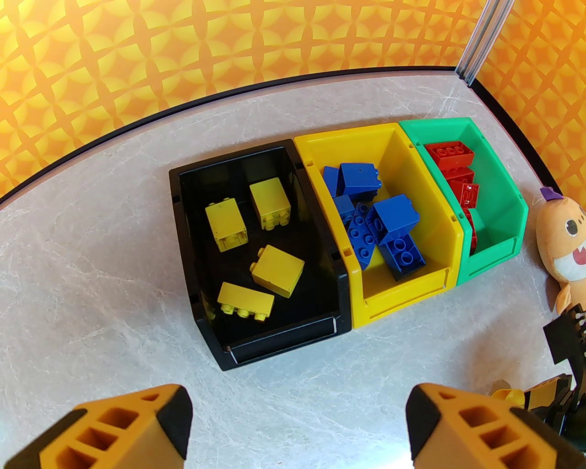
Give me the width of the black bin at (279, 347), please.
119 millimeters.
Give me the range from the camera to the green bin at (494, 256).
288 millimeters.
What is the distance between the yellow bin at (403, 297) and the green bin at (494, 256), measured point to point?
132 millimeters.
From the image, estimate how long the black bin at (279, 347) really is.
180 millimeters.
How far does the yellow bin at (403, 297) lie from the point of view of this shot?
266 millimeters.
